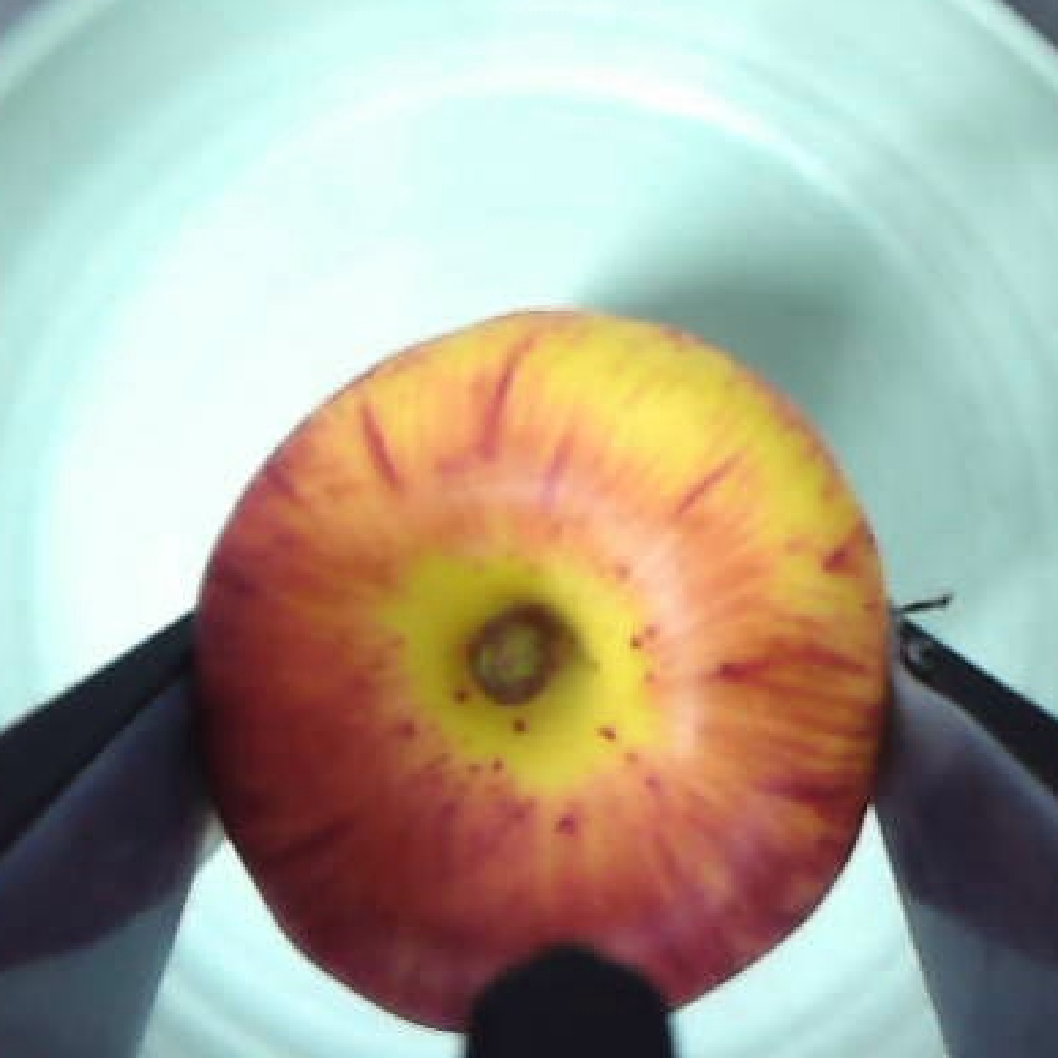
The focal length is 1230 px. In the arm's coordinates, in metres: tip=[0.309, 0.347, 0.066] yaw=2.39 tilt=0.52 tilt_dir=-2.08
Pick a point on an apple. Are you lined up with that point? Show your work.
Apple: at (543, 663)
Going straight down, the gripper lands at: (549, 637)
Error right in the picture: about 0.002 m
Error up in the picture: about -0.001 m
Picture right, in the arm's axes = (cos(yaw), sin(yaw)) = (cos(2.39), sin(2.39)) = (-0.731, 0.683)
Picture up, in the arm's axes = (-sin(yaw), cos(yaw)) = (-0.683, -0.731)
Move = error right * picture right + error up * picture up = 0.002 * (-0.731, 0.683) + (-0.001) * (-0.683, -0.731) = (-0.001, 0.002) m
New position = tip + move = (0.309, 0.347) + (-0.001, 0.002) = (0.308, 0.349) m
Length of the move = sqrt((-0.001)^2 + 0.002^2) = 0.002 m
Lined up (within 0.02 m)? 0.002 < 0.02, so yes
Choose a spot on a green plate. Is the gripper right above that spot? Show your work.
Green plate: at (475, 104)
Going straight down, the gripper lands at: (549, 637)
Error right in the picture: about -0.017 m
Error up in the picture: about 0.076 m
Picture right, in the arm's axes = (cos(yaw), sin(yaw)) = (cos(2.39), sin(2.39)) = (-0.731, 0.683)
Picture up, in the arm's axes = (-sin(yaw), cos(yaw)) = (-0.683, -0.731)
Move = error right * picture right + error up * picture up = -0.017 * (-0.731, 0.683) + 0.076 * (-0.683, -0.731) = (-0.039, -0.067) m
New position = tip + move = (0.309, 0.347) + (-0.039, -0.067) = (0.270, 0.280) m
Length of the move = sqrt((-0.039)^2 + (-0.067)^2) = 0.078 m
Lined up (within 0.02 m)? 0.078 >= 0.02, so no
